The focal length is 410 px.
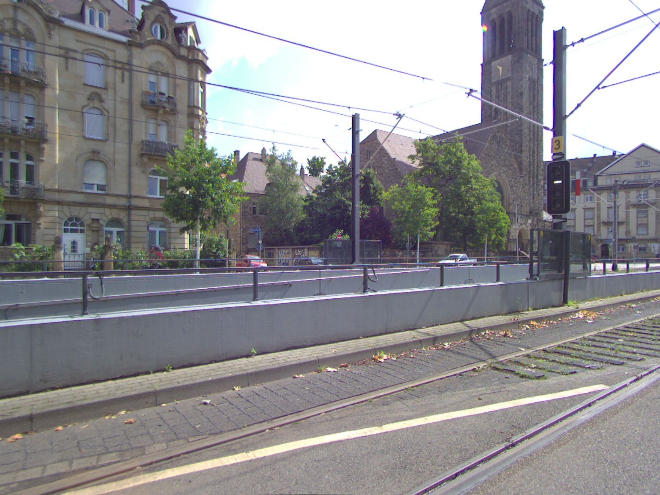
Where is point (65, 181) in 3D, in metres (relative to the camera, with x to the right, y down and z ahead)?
(-17.67, -4.22, 26.33)

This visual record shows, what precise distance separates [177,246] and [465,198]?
101 feet

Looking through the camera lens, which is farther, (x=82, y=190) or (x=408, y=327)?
(x=82, y=190)

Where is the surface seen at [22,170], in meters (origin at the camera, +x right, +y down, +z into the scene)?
(-19.57, -4.67, 24.95)

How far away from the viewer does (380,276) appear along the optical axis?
18.1 m

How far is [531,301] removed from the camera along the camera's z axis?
9.90 meters

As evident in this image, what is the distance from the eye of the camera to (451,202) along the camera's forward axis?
151 feet

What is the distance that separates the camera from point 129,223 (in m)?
28.7

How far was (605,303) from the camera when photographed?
37.0 feet

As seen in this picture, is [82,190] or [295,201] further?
[295,201]

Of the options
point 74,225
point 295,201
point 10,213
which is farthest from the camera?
point 295,201

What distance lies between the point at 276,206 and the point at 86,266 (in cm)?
2607

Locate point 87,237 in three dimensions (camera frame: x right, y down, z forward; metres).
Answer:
(-16.65, -0.68, 27.14)

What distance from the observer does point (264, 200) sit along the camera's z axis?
51.0 meters

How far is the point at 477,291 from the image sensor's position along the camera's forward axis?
839 centimetres

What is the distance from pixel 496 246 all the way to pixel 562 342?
54582 millimetres

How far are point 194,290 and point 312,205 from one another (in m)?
31.7

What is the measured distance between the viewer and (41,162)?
83.3ft

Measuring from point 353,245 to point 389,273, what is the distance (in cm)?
245

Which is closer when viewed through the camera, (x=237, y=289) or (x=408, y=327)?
(x=408, y=327)

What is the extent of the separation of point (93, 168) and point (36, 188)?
3763 mm

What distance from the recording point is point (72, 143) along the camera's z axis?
2667cm

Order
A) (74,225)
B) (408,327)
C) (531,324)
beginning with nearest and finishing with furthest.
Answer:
1. (408,327)
2. (531,324)
3. (74,225)
